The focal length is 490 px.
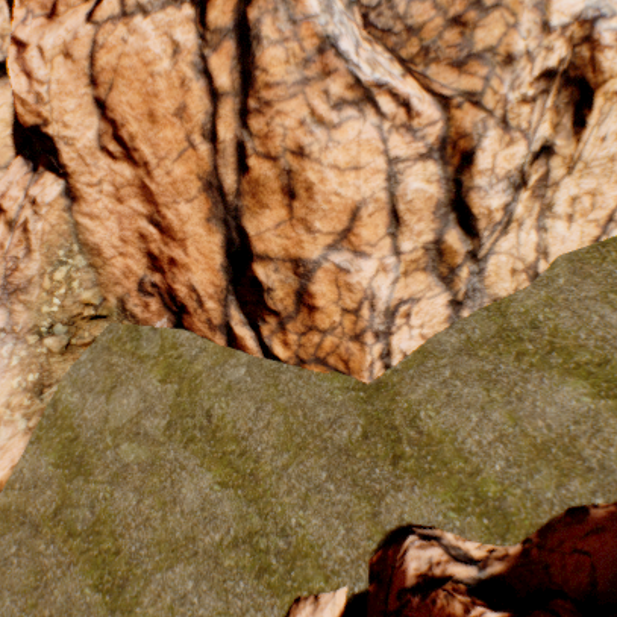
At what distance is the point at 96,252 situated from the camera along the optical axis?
11.4 m

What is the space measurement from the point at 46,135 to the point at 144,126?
262 centimetres

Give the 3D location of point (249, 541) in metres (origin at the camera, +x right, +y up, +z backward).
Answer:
(-1.11, -4.20, -8.75)

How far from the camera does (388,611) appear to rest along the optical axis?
7.60 meters

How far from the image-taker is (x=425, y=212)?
9.14m

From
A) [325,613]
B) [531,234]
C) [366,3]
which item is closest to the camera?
[325,613]

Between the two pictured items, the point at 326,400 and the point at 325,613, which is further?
the point at 326,400

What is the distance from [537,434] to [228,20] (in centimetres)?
885

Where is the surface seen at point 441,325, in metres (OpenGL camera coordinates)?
(2.65, -0.33, -10.27)

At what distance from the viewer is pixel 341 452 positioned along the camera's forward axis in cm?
931

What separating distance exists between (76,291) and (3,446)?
3973 millimetres

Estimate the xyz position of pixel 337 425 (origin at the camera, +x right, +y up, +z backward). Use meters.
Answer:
(0.51, -2.27, -9.66)

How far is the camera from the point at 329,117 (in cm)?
834

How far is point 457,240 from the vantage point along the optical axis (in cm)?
936

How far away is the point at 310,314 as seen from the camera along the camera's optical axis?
993cm

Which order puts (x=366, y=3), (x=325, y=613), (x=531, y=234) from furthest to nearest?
(x=531, y=234)
(x=366, y=3)
(x=325, y=613)

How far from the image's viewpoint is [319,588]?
8.09 m

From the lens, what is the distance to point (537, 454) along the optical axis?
856cm

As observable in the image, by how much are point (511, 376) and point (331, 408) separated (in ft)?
11.1

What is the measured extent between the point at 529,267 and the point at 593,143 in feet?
8.10

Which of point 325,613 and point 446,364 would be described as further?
point 446,364

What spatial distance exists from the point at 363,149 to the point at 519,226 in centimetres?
362

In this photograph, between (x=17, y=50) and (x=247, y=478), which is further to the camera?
(x=17, y=50)
